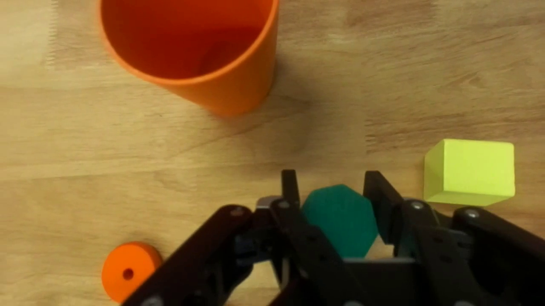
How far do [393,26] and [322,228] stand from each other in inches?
5.73

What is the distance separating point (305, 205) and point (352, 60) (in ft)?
0.353

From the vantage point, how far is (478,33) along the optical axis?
7.79 inches

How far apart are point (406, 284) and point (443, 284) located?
0.013 m

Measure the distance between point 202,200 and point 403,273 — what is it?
13.8 cm

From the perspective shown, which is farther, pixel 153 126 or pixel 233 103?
pixel 153 126

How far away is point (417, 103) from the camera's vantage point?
0.641ft

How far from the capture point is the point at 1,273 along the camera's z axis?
0.684ft

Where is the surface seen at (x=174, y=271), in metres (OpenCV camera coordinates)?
(-0.028, 0.033, 0.089)

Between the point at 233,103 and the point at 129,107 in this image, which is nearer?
the point at 233,103

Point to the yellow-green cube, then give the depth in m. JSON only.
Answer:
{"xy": [477, 170], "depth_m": 0.159}

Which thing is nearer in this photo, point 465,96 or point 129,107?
point 465,96

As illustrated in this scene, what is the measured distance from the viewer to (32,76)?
0.745 ft

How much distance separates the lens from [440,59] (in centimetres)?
19.8

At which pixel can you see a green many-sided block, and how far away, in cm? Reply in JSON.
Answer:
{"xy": [338, 216], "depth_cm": 14.3}

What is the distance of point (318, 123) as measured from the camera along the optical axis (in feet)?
0.657

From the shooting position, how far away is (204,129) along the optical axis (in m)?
0.207

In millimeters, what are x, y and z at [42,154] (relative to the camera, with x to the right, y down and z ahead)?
(-161, 0, 217)

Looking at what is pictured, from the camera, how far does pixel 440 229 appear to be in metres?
0.102
